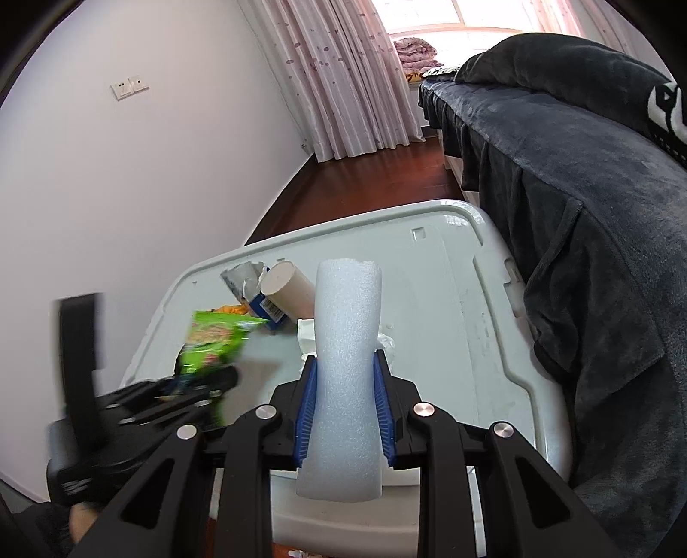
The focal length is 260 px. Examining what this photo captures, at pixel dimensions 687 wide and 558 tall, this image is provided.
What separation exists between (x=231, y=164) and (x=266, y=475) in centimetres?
131.5

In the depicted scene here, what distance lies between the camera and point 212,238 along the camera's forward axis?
95.9 cm

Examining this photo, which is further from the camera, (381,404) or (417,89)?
(417,89)

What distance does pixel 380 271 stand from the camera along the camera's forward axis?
135 millimetres

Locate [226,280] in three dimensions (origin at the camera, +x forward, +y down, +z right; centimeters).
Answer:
(29.3, -2.2, -14.4)

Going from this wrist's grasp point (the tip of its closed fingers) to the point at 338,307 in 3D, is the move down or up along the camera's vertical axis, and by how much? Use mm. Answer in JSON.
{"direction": "up", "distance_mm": 32}

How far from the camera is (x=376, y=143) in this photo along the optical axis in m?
1.669

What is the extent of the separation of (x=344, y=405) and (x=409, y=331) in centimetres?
16.7

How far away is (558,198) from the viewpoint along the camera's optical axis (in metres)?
0.142

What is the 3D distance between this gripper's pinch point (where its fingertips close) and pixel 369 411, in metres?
0.028

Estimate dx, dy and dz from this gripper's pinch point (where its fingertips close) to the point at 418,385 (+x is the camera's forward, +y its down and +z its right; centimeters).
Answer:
(8.7, 3.9, 6.2)

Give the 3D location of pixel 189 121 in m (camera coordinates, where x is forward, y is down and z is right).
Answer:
(0.771, -0.740, -0.659)

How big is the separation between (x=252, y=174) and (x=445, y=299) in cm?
128.0

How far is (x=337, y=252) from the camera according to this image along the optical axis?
0.385 meters

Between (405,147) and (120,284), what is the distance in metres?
1.869

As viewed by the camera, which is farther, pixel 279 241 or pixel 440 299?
pixel 279 241

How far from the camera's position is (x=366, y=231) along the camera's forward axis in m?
0.396

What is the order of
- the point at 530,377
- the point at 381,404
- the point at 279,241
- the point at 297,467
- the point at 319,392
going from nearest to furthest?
the point at 297,467, the point at 381,404, the point at 319,392, the point at 530,377, the point at 279,241

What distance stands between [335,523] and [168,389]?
0.573 feet

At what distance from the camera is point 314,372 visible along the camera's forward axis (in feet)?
0.347

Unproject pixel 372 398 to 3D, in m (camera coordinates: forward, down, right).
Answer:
(0.108, 0.043, 0.011)

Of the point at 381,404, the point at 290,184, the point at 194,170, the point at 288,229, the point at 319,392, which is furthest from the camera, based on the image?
the point at 290,184

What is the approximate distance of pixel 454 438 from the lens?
0.062m

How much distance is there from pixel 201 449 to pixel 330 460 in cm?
5.5

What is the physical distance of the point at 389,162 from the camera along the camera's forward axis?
1.513 metres

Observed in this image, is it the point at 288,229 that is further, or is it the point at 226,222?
the point at 288,229

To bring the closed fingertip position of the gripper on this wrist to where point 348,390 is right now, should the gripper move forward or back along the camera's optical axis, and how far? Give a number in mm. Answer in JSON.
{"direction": "back", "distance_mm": 22}
